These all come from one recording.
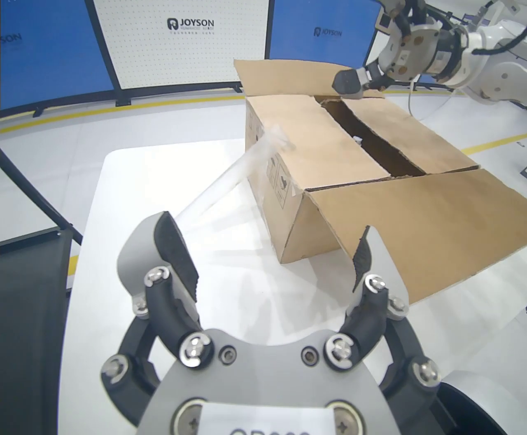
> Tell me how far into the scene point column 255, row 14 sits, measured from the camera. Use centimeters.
170.1 centimeters
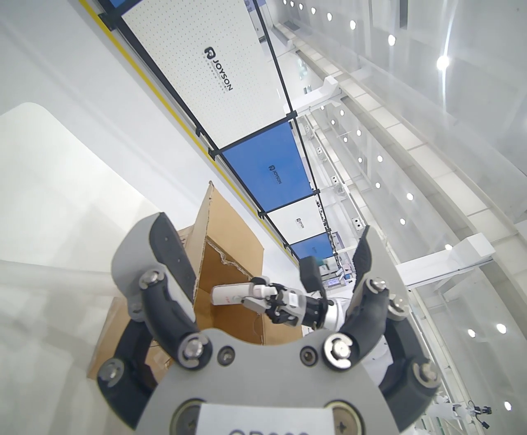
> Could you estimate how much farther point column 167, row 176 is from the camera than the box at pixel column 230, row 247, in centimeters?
110.0 centimeters
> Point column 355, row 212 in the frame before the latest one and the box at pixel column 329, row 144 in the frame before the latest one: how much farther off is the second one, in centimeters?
7.0 centimeters
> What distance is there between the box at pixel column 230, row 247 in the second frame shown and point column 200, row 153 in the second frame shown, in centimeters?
205.5 centimeters
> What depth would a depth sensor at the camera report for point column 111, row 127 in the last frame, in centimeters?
124.1 centimeters
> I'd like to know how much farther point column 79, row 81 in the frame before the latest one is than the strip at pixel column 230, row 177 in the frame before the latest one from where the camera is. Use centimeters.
135.3 centimeters
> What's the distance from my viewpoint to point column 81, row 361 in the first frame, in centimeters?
21.2 centimeters
